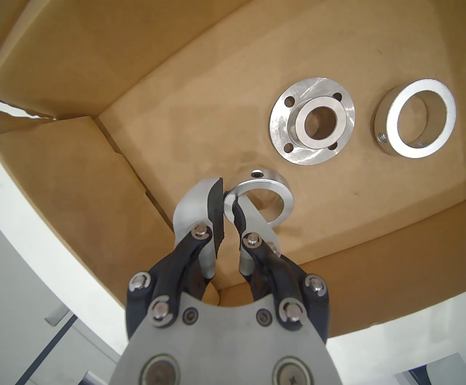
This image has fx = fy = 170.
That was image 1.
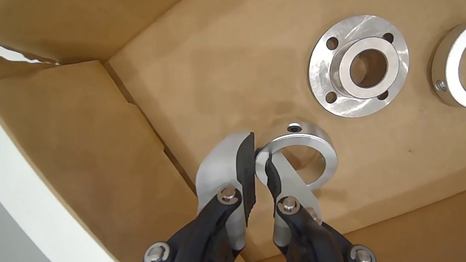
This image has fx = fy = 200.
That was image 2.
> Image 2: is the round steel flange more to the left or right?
right
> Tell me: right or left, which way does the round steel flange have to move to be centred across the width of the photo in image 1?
left
